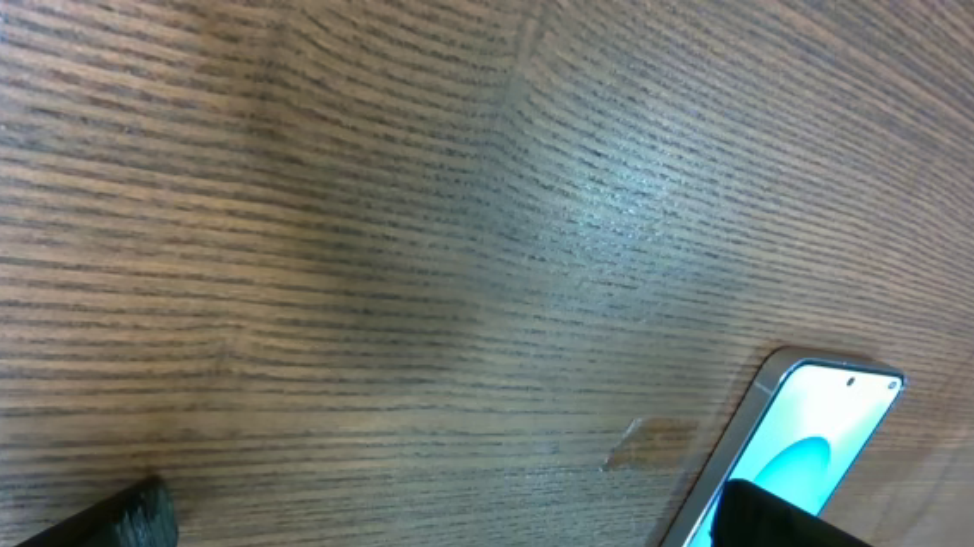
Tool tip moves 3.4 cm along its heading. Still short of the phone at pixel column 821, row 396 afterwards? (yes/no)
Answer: Yes.
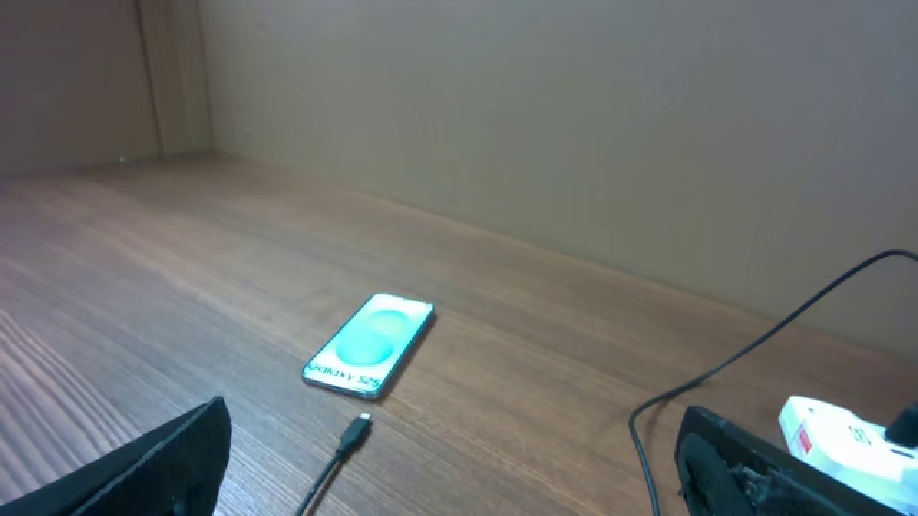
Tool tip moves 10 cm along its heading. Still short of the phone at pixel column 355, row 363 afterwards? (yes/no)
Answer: Yes.
